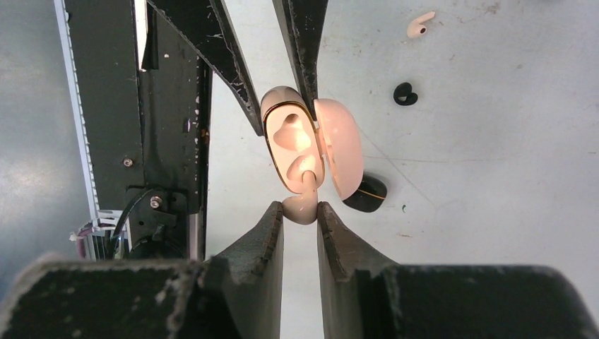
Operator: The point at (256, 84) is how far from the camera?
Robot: Close to 318 mm.
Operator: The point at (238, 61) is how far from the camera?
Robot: Close to 116 mm.
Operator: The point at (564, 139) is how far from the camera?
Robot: Close to 366 mm.
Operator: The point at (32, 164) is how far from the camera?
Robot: Close to 341 mm.
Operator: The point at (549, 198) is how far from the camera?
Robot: Close to 405 mm.
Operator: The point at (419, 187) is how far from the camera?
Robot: Close to 386 mm.
